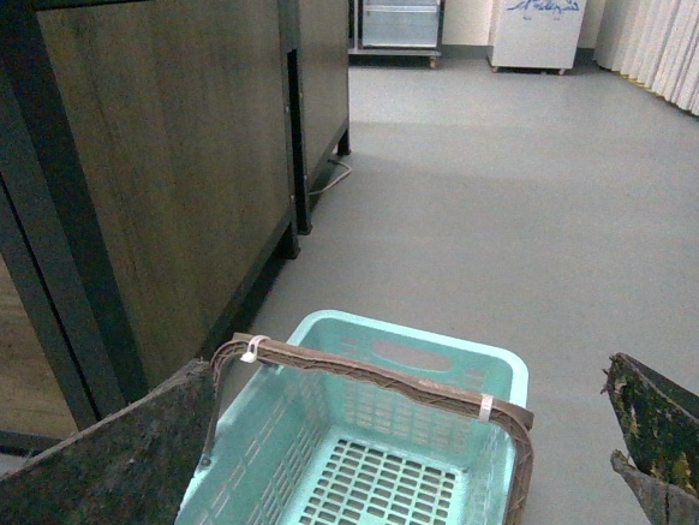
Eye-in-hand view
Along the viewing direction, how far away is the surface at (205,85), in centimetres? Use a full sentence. Looking through the camera, the surface at (205,85) is about 62.5 cm away.
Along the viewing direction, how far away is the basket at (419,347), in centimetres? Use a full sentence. Looking through the camera, the basket at (419,347) is about 60.1 cm away.
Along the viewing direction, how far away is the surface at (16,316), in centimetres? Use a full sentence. Looking through the camera, the surface at (16,316) is about 47.7 cm away.
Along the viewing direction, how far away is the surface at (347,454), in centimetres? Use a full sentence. Looking through the camera, the surface at (347,454) is about 66.5 cm away.
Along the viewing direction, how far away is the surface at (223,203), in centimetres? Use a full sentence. Looking through the camera, the surface at (223,203) is about 70.6 cm away.
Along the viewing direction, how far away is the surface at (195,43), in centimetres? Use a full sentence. Looking through the camera, the surface at (195,43) is about 58.6 cm away.
